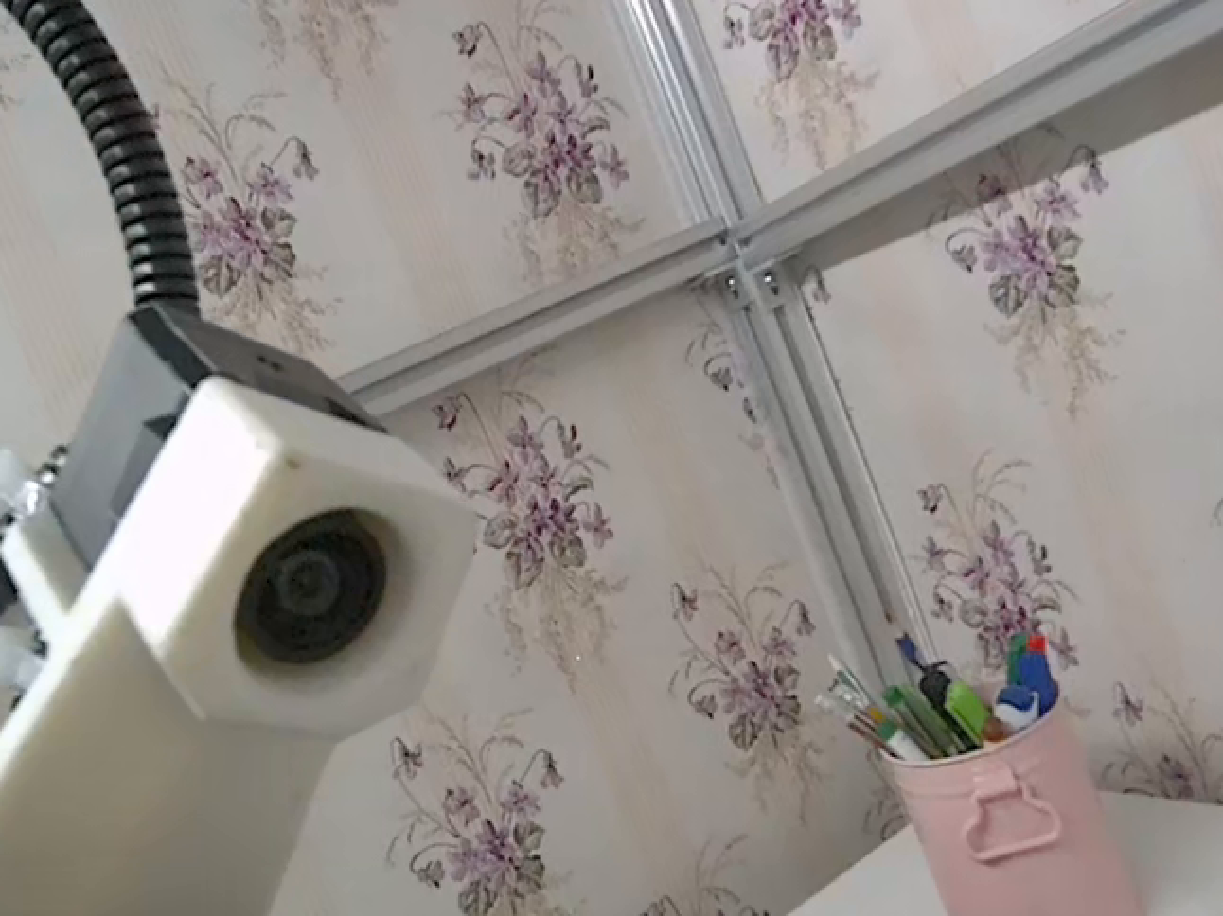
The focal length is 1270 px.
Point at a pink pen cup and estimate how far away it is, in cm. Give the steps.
Position in the image: (1027, 867)
Edges: (935, 883), (1107, 817)
Size in the image = sqrt((1107 - 935)^2 + (883 - 817)^2) = 184 px
Actual size: about 8.5 cm
Distance from the camera = focal length * actual size / size in the image = 1270 * 8.5 / 184 = 58.7 cm
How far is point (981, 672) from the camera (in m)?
0.861
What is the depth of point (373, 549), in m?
0.150
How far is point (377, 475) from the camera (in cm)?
14.5
